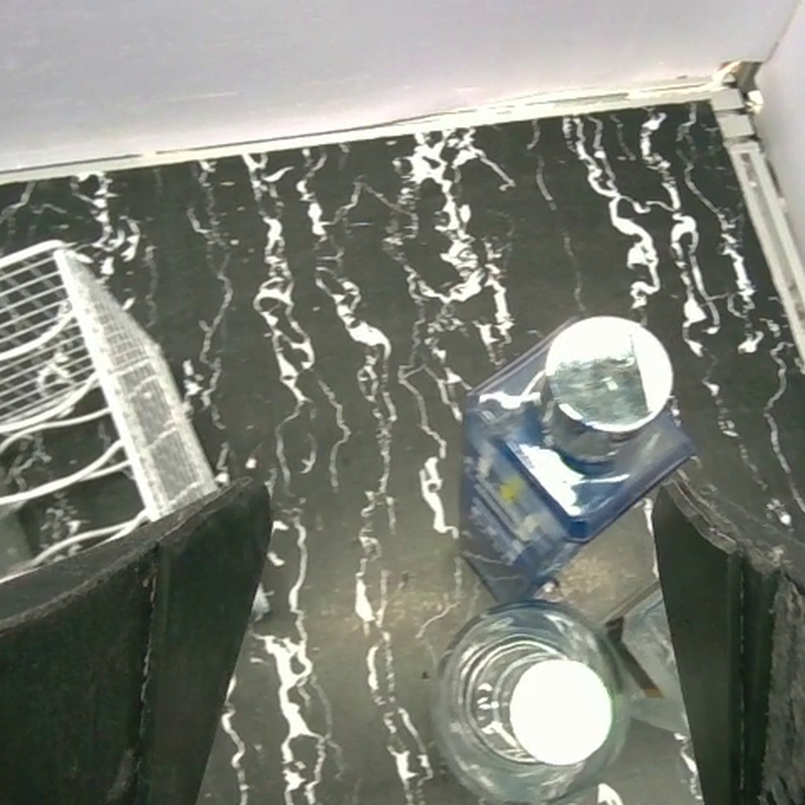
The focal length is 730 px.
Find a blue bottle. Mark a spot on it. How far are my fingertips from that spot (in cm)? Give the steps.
Where the fingertips would meet: at (462, 496), depth ≈ 14.9 cm
Blue bottle: at (576, 440), depth ≈ 19.7 cm
Forward = object depth − fingertip depth = 19.7 − 14.9 = 4.8 cm
Right of the fingertips ≈ 2.8 cm
Down from the fingertips ≈ -0.9 cm
Distance = √(forward² + right² + down²) = √(4.8² + 2.8² + (-0.9)²) = 5.6 cm
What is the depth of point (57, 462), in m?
0.487
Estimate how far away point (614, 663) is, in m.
0.331
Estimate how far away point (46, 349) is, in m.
0.512
